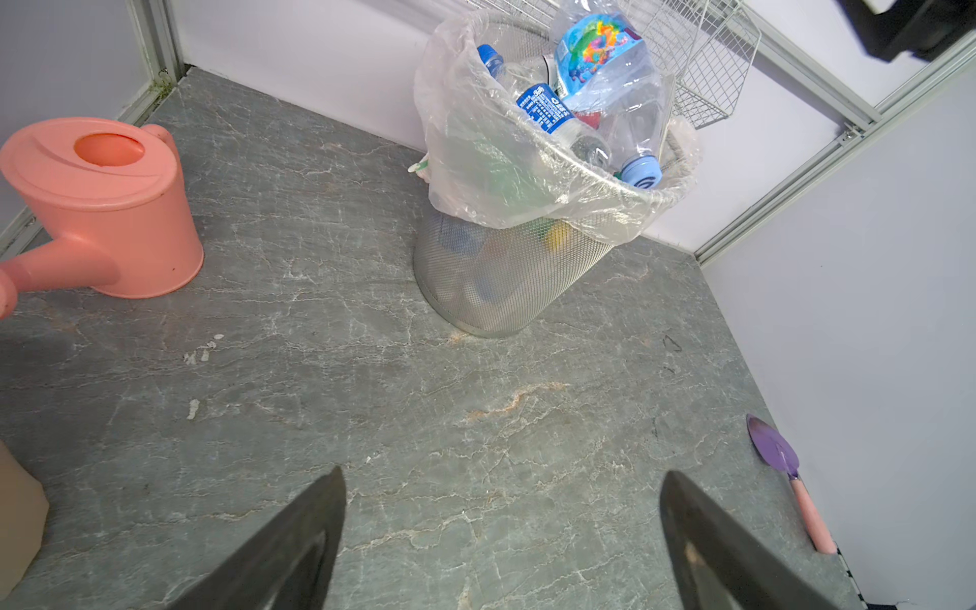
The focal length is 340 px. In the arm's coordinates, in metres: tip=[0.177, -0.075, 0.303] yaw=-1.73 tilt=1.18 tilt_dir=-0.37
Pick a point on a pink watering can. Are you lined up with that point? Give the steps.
Pink watering can: pixel (96, 172)
Going straight down, the gripper lands at: (346, 559)
Gap right in the image ≈ -0.250 m
Gap up in the image ≈ 0.216 m
Image right, in the arm's axes = (cos(yaw), sin(yaw)) = (cos(-1.73), sin(-1.73)) = (-0.159, -0.987)
Image up, in the arm's axes = (-sin(yaw), cos(yaw)) = (0.987, -0.159)
Move = gap right × image right + gap up × image up = -0.250 × (-0.159, -0.987) + 0.216 × (0.987, -0.159) = (0.253, 0.212) m
Goal = tip + move = (0.177, -0.075) + (0.253, 0.212) = (0.430, 0.137) m
Length of the move = √(0.253² + 0.212²) = 0.330 m
Lined up (within 0.02 m)? 0.330 ≥ 0.02, so no
